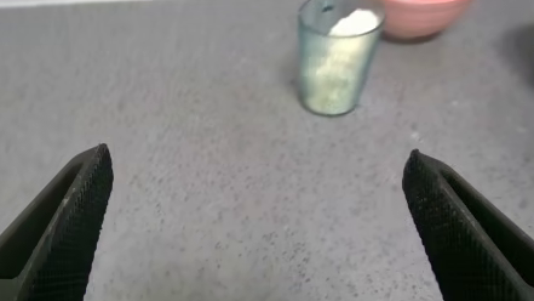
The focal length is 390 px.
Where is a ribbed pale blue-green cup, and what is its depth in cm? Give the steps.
Pixel: (336, 56)
Endpoints: (299, 55), (372, 55)
Apparent size = 372 - 299 = 73 px
Physical size ≈ 7.4 cm
Distance = focal length · physical size / apparent size = 390 · 7.4 / 73 = 39.5 cm
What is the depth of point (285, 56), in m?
0.53
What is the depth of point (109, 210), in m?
0.40
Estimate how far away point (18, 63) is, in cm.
58.8
